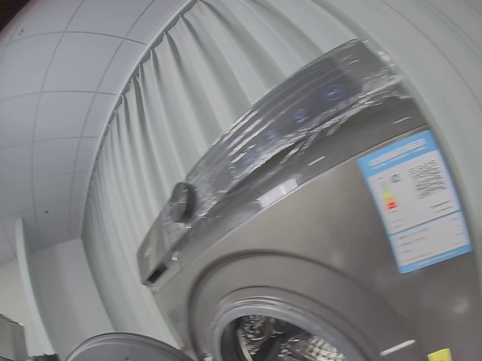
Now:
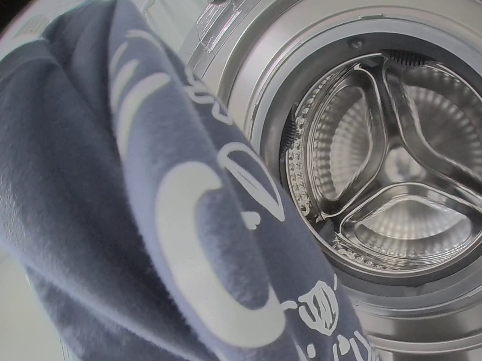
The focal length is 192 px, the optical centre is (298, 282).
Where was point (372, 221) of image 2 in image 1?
[311, 342]
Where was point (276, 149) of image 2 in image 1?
[231, 335]
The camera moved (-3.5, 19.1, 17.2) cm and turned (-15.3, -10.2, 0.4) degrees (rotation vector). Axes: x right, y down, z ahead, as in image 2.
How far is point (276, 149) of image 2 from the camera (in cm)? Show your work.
Match in image 1: (231, 335)
Lens distortion: too large to triangulate
Estimated depth ≈ 23.4 cm
